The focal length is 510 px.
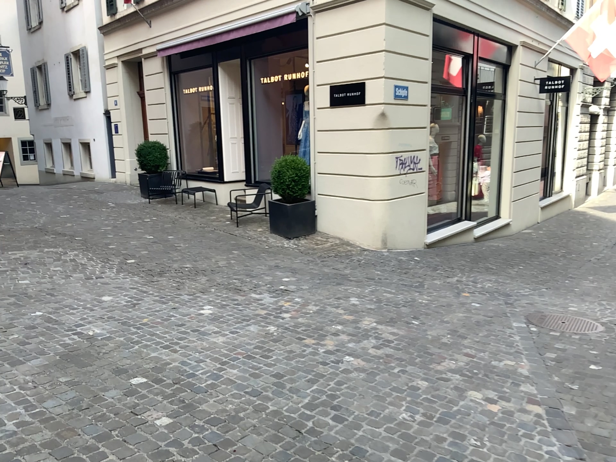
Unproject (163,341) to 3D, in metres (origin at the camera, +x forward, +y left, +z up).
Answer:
(3.98, 1.08, -0.86)

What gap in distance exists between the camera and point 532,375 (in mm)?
3752

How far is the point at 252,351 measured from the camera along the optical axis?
3.88 m

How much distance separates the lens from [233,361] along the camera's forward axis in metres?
3.68

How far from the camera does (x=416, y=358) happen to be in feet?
13.0

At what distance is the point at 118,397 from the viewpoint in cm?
303

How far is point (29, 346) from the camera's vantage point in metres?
3.71

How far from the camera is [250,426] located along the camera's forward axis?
279 cm

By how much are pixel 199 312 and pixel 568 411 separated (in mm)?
3055

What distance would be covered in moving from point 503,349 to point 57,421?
3.38 meters

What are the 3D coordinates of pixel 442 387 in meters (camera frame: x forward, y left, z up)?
(3.45, -0.94, -1.05)

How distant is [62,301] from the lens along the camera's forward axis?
486 centimetres

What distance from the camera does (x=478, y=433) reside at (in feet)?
9.41

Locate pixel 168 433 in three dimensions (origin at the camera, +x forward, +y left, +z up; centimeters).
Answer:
(267, 70, -105)

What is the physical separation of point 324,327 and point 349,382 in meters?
1.14
